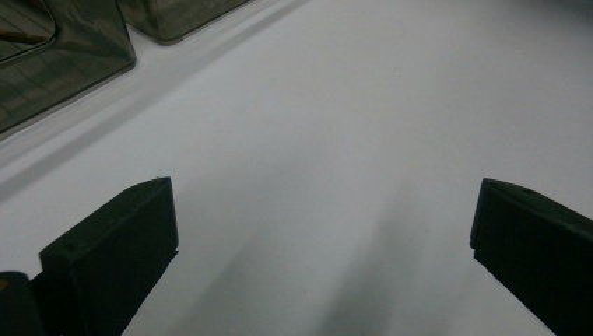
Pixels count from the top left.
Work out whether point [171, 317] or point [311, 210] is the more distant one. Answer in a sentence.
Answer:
Of point [171, 317] and point [311, 210], the more remote from the camera is point [311, 210].
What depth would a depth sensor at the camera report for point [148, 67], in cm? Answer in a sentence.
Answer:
Seen from the camera, point [148, 67] lies at a depth of 18.5 centimeters.
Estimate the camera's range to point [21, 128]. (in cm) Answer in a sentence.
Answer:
In this image, the depth of point [21, 128] is roughly 14.9 centimeters.
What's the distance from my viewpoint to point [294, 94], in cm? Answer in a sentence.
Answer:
Point [294, 94] is at a depth of 18.5 centimeters.
